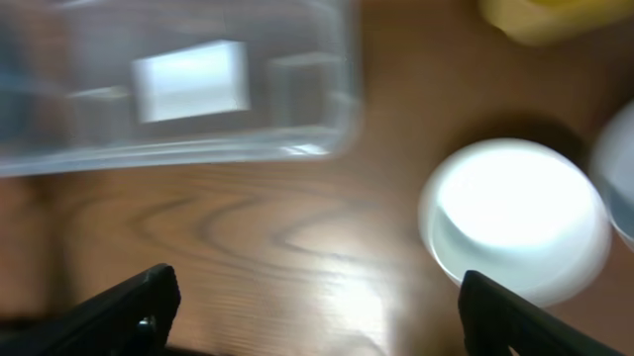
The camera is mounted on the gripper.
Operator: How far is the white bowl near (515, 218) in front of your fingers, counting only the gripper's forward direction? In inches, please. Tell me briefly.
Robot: The white bowl: 6.6 inches.
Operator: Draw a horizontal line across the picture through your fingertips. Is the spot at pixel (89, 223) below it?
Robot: No.
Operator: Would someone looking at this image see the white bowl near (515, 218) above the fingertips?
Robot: Yes.
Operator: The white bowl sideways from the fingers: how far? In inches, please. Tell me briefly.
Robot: Best guess: 6.9 inches to the right.
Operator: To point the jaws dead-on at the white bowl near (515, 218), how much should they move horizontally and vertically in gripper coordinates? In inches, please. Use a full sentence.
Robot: It's 6.9 inches to the right and 3.0 inches down in the gripper's frame.
